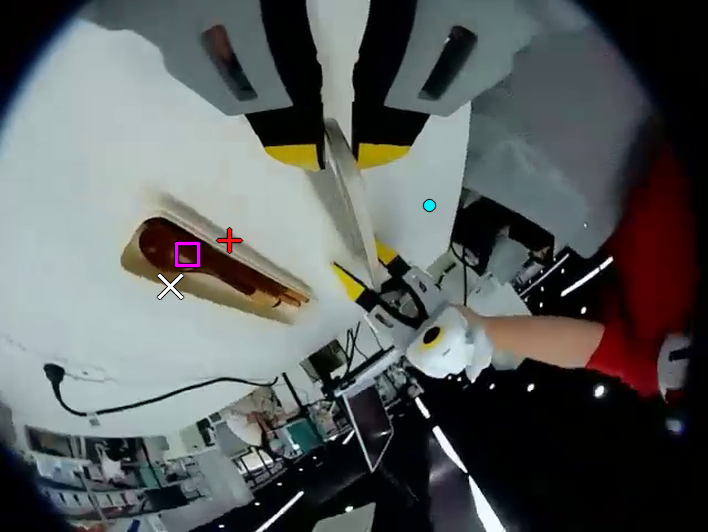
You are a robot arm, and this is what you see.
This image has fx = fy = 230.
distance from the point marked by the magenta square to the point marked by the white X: 3.3 cm
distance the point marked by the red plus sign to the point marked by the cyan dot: 31.7 cm
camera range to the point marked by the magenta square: 14.3 cm
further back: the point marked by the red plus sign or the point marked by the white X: the point marked by the red plus sign
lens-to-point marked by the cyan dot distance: 36.7 cm
